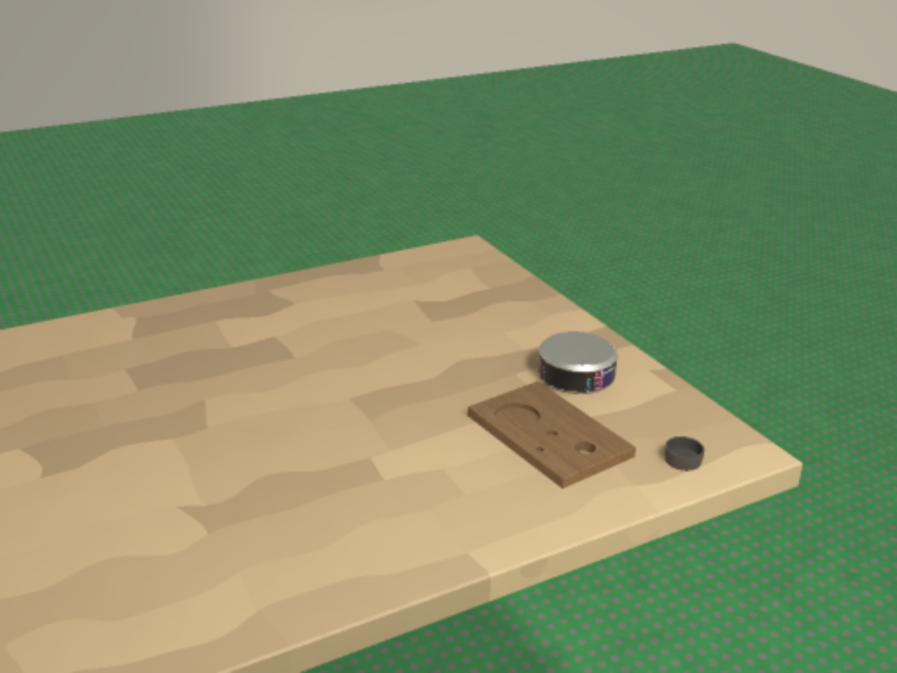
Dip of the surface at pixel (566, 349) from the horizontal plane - 0°
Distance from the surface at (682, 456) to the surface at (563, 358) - 182 millimeters
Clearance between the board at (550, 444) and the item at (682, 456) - 27 millimeters
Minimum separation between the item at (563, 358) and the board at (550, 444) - 12 millimeters
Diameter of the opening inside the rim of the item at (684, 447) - 33 millimeters
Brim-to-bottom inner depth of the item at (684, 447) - 12 millimeters
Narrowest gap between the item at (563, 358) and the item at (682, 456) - 119 millimeters
